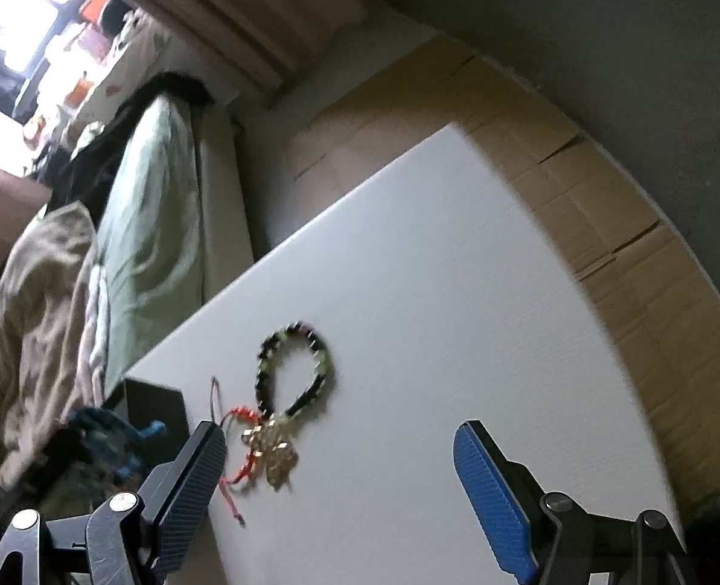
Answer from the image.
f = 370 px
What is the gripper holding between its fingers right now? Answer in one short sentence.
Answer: The gripper isn't holding anything between its fingers.
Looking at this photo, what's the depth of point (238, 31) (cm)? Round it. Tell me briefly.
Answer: Looks like 109 cm.
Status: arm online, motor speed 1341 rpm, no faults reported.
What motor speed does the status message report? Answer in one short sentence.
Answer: The reported motor speed is 1341 rpm.
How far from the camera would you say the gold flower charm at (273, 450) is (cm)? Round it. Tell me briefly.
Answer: 22 cm or so.
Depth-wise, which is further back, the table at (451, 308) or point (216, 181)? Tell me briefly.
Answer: My answer is point (216, 181).
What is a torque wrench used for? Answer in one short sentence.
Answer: A torque wrench is used to tighten bolts or nuts to a specific torque.
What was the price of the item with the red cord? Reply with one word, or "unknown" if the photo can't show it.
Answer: Unknown
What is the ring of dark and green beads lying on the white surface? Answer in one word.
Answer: Bracelet
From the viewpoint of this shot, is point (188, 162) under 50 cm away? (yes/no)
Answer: no
